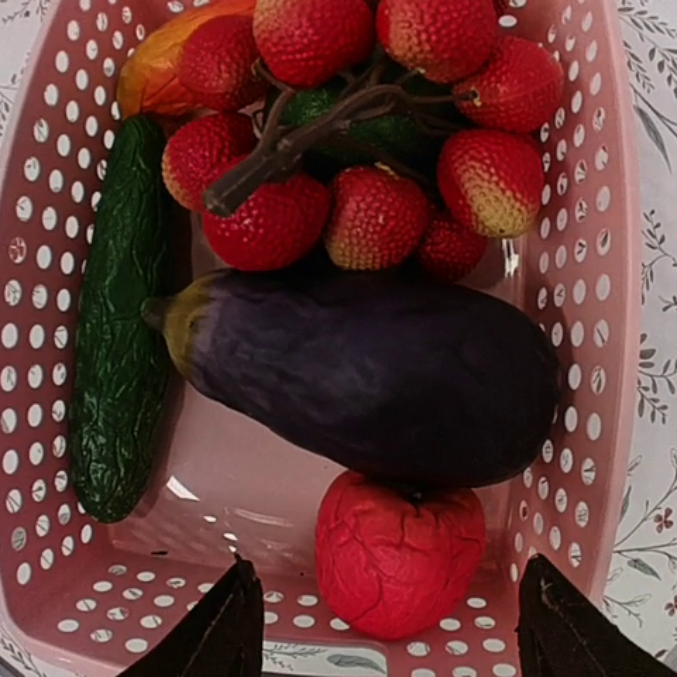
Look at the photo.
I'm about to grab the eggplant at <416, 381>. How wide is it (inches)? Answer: about 2.4 inches
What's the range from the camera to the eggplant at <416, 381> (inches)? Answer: about 5.3 inches
